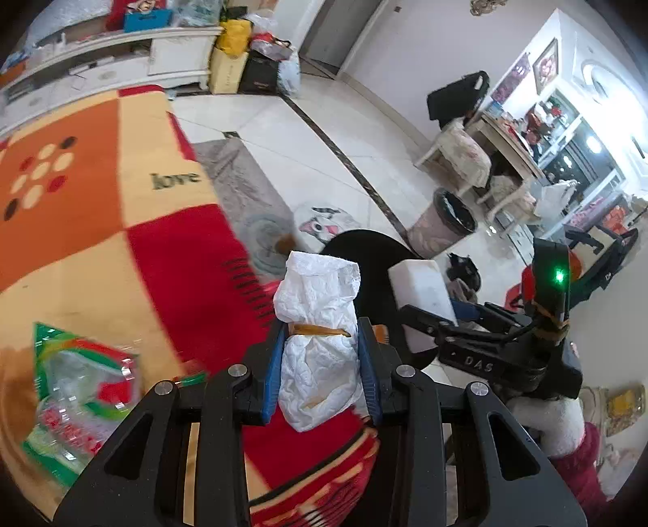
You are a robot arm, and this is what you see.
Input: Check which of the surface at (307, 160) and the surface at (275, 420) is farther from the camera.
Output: Looks like the surface at (307, 160).
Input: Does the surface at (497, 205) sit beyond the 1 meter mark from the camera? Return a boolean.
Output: True
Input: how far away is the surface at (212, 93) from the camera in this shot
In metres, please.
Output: 1.25 meters or so.
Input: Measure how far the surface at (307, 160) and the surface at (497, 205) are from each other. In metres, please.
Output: It's about 1.94 meters.
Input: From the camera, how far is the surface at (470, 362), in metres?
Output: About 0.14 meters.
